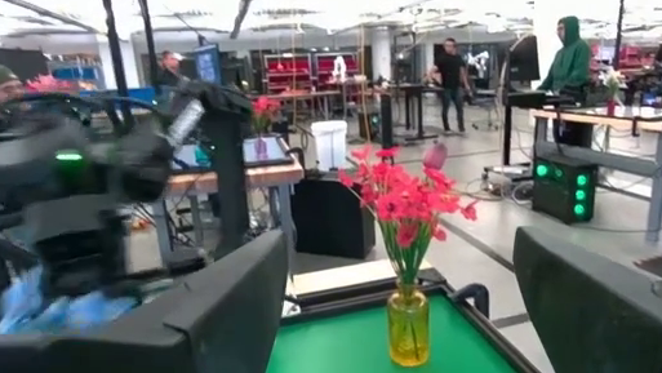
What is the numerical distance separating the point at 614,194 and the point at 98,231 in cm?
431.9

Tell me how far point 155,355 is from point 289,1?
5539mm

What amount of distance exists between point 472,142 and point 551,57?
205.9 cm

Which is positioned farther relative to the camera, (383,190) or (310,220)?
(310,220)

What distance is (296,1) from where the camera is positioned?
5090 mm

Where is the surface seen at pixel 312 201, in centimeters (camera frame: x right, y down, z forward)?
(-11.7, 10.4, 286.4)

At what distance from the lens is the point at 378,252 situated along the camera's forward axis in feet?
9.834

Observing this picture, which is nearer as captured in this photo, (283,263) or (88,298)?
(283,263)

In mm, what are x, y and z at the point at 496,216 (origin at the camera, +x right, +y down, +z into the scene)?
(1420, 254, 3510)

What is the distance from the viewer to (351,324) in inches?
29.60

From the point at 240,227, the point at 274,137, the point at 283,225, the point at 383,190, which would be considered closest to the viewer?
the point at 383,190

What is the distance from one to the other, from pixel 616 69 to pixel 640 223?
4.064ft

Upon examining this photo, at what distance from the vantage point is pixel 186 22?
4870 millimetres

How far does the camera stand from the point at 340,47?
17.358 feet

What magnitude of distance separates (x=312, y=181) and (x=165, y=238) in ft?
3.464

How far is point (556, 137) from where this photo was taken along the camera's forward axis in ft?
11.291

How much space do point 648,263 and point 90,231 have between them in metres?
3.074

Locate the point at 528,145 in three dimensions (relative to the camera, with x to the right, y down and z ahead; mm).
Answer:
(2257, -472, 4632)

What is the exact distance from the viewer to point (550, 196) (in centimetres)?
336.9

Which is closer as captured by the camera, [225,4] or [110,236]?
[110,236]

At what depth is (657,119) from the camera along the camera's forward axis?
268.1cm

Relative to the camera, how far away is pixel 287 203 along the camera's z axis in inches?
87.43

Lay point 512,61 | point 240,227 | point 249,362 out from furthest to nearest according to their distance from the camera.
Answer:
point 512,61 → point 240,227 → point 249,362
